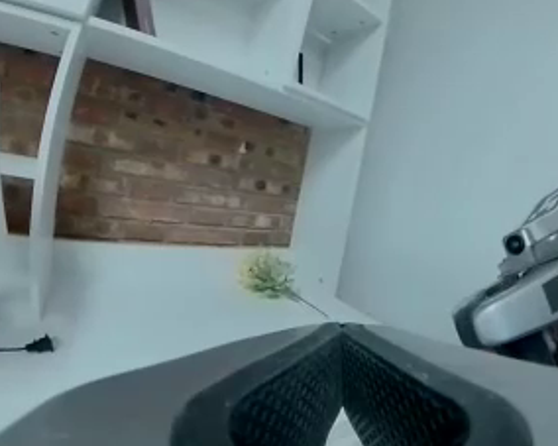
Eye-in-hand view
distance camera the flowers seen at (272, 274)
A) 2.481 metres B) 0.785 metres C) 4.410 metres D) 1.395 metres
B

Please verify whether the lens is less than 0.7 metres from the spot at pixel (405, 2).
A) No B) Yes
A

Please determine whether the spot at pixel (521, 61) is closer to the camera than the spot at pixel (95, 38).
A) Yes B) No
B

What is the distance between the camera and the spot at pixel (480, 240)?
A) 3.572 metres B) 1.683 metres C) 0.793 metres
C

